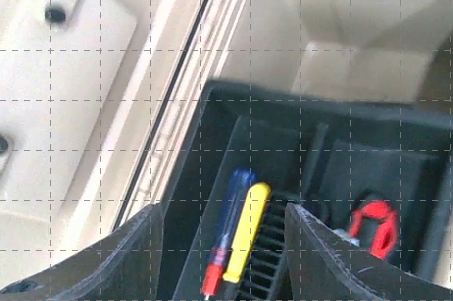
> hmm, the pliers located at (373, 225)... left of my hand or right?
right
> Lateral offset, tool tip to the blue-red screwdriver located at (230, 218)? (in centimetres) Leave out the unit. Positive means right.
+0.5
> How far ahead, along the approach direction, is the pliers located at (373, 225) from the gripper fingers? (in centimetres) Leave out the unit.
6.5
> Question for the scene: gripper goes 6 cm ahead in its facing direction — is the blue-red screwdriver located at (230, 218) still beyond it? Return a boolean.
true
